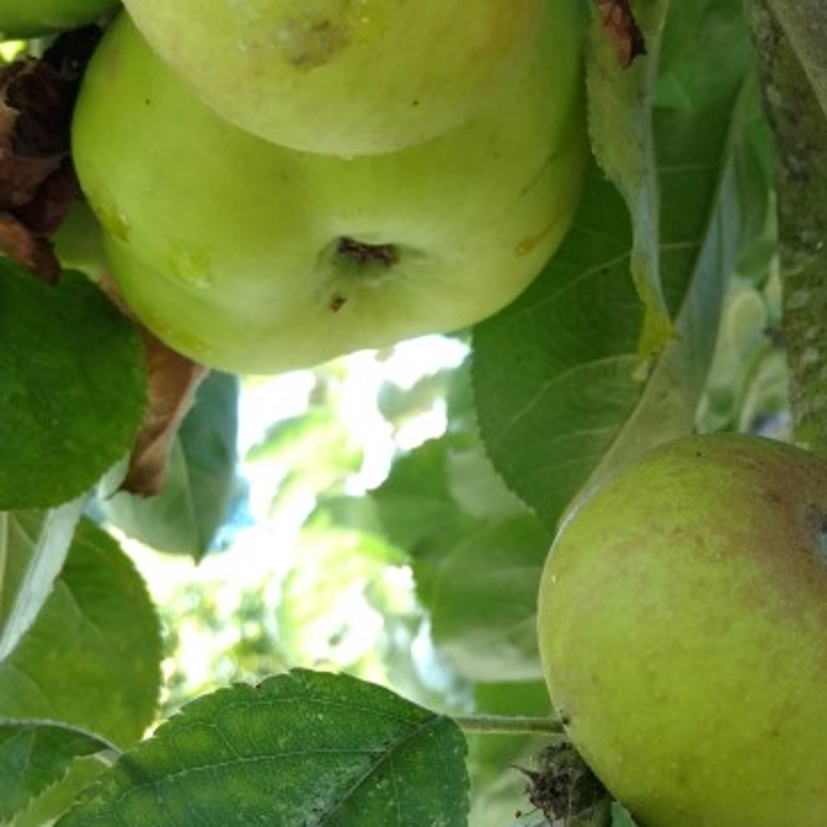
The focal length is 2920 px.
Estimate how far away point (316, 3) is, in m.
0.38
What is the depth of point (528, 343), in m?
0.53
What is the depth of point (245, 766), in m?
0.42
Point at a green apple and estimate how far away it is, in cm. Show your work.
Pixel: (325, 218)
Edge pixels: (106, 227), (576, 186)
Size in pixels = √((576 − 106)² + (227 − 186)²) = 472 px
Actual size ≈ 7.2 cm
Distance from the camera = focal length × actual size / size in pixels = 2920 × 7.2 / 472 = 44.5 cm
